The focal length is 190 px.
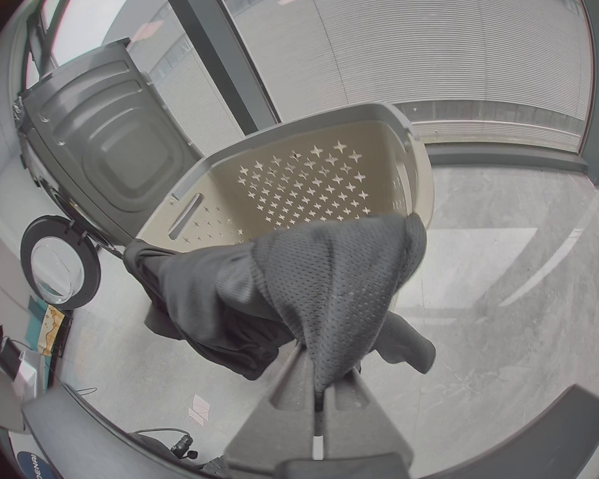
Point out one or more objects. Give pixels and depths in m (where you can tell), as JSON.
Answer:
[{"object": "basket", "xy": [314, 174], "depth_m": 0.326}, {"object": "mesh cloth", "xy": [314, 281]}]

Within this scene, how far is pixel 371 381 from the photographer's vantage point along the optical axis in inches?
11.36

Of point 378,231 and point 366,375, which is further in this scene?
point 366,375

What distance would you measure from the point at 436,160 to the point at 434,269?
17.71 inches

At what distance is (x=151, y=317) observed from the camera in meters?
0.255

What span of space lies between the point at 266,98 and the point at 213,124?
0.977 feet

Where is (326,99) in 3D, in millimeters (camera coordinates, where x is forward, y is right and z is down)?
(571, 90, -509)

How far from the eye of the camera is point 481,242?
343mm

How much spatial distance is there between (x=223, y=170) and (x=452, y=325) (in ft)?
1.878

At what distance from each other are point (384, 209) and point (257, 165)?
9.97 inches

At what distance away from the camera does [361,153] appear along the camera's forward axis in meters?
0.261

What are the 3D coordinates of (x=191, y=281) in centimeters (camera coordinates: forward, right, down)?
(15.5, -9.9, 3.8)

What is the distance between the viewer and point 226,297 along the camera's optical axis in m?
0.140

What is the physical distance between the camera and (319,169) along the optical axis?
313 mm

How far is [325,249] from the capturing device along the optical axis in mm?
70

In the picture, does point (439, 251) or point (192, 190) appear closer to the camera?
point (192, 190)

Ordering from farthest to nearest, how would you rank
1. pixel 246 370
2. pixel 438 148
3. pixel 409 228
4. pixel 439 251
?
pixel 438 148 > pixel 439 251 > pixel 246 370 > pixel 409 228

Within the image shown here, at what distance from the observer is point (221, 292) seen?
0.144 m
